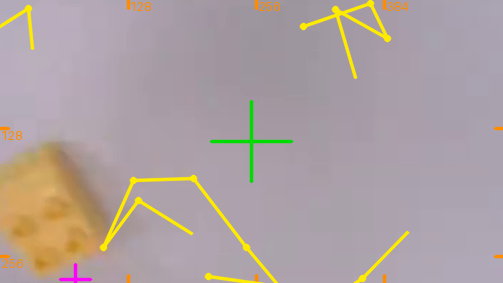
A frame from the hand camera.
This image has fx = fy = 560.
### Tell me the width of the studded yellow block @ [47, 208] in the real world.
40 mm

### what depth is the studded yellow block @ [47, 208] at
226 mm

